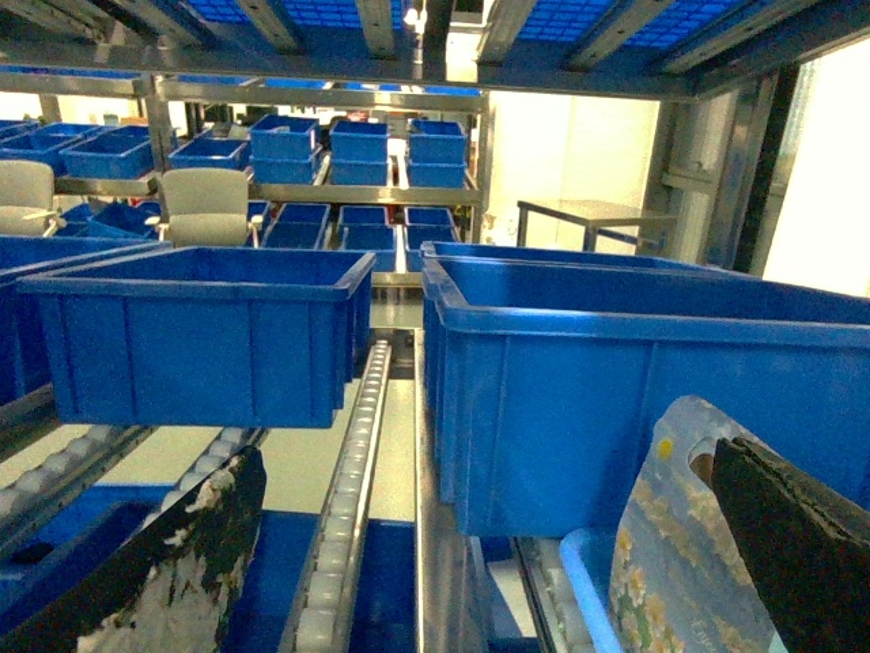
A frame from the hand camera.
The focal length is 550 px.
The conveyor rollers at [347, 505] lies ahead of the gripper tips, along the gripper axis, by 10.7 in.
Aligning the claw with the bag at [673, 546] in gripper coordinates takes 4.3 in to the right and 6.6 in down.
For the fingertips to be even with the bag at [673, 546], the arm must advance 4.4 in.
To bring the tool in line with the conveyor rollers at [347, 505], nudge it left.
